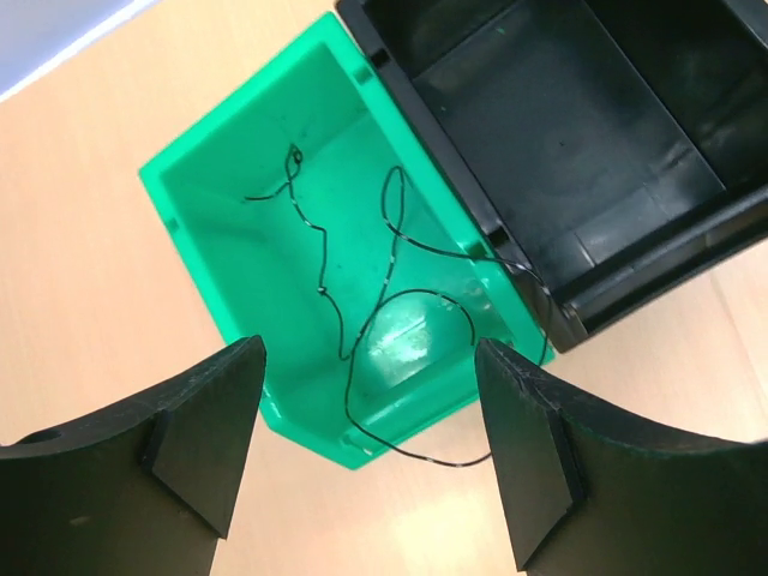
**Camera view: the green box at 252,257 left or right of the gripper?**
Left.

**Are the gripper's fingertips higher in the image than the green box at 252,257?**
No.

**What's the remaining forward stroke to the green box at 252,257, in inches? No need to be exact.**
4 inches.

